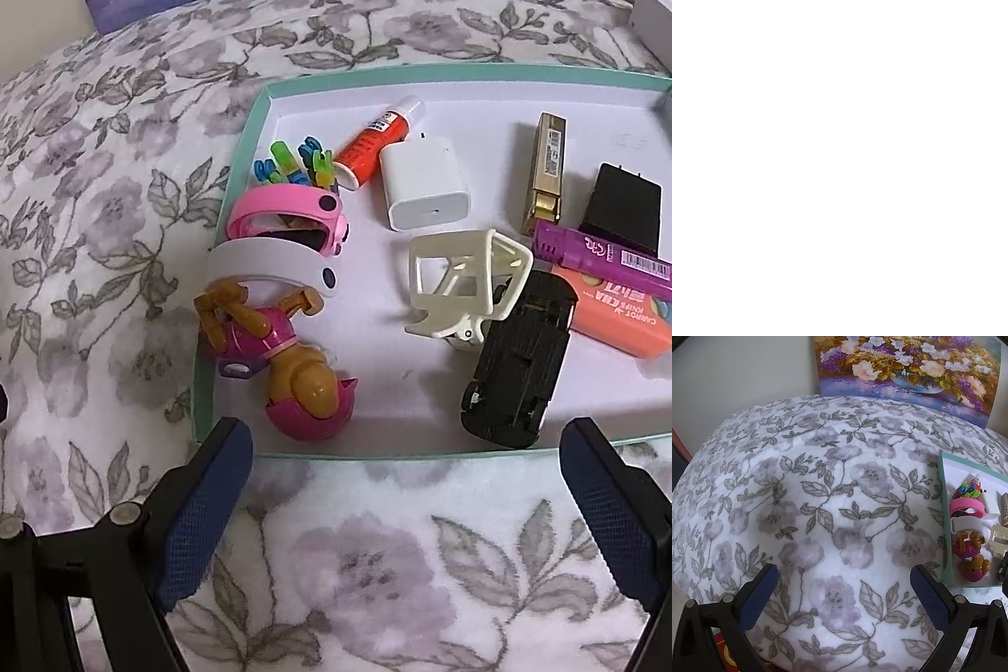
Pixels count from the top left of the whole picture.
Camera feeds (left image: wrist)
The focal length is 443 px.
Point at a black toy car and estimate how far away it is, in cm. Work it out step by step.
Pixel: (516, 363)
Endpoints: (492, 442), (549, 272)
Size in pixels = √((549 − 492)² + (442 − 272)²) = 179 px
Physical size ≈ 7.4 cm
Distance from the camera = focal length × physical size / size in pixels = 443 × 7.4 / 179 = 18.3 cm
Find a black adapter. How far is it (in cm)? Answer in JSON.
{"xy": [624, 205], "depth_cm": 19.8}
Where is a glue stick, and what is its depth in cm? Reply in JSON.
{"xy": [377, 140], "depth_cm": 23.7}
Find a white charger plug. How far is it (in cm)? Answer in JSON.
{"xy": [423, 187], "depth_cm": 21.3}
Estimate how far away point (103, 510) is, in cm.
18.1
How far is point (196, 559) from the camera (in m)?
0.07
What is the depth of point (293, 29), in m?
0.33
